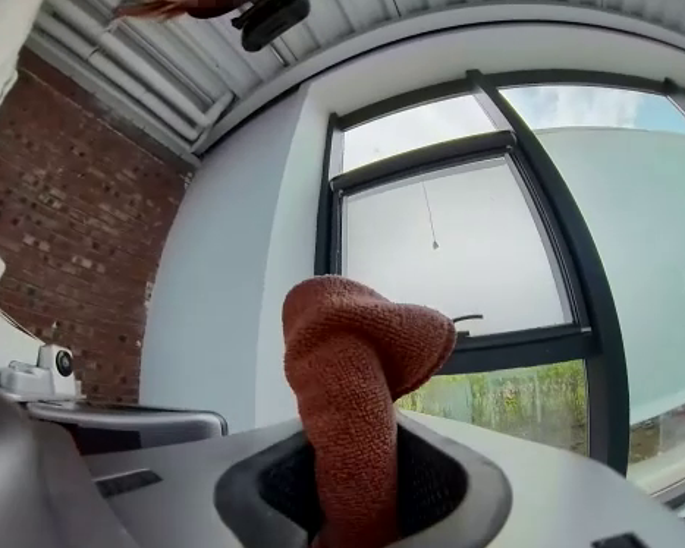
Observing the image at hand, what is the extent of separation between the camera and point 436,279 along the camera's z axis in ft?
2.45

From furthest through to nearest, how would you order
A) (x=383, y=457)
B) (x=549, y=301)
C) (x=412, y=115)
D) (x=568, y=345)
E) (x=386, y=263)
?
(x=412, y=115) → (x=386, y=263) → (x=549, y=301) → (x=568, y=345) → (x=383, y=457)

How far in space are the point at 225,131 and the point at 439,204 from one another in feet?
5.45

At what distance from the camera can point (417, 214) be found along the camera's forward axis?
0.89m

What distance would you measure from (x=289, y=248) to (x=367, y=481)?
74.9cm

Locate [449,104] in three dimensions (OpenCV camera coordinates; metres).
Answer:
(0.590, -1.021, 1.076)

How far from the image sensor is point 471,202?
0.79 metres

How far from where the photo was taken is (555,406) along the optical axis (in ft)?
1.39

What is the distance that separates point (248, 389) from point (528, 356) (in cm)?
77.3

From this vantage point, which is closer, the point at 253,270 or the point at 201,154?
the point at 253,270

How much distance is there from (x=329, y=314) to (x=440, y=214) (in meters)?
0.89

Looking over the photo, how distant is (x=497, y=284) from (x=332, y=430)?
77.2 cm

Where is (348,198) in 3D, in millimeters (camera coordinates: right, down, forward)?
(24, -368, 1074)

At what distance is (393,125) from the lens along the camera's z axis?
119.8 cm

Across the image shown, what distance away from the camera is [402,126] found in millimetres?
1157

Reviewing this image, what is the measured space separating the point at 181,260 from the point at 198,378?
67.6 cm

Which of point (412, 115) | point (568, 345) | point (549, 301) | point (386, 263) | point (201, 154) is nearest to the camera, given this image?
point (568, 345)

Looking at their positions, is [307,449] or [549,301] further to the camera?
[549,301]

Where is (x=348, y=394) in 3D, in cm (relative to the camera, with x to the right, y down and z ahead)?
(0.1, 4.0, 6.8)

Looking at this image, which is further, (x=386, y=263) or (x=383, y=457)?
(x=386, y=263)

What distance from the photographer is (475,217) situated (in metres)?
0.76

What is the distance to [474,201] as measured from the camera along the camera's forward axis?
0.79 m

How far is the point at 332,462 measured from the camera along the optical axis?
61 mm
